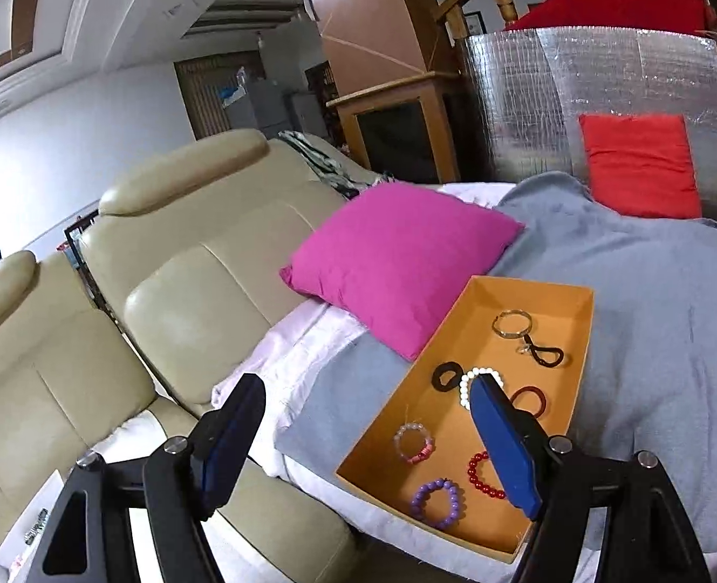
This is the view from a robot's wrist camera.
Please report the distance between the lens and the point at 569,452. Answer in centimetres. About 6.9 centimetres.
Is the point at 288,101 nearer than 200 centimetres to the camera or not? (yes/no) No.
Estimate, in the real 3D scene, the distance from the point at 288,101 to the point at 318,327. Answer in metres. About 4.462 metres.
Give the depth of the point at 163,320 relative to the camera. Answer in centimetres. About 57.9 centimetres.
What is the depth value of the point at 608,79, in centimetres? About 68.0 centimetres.
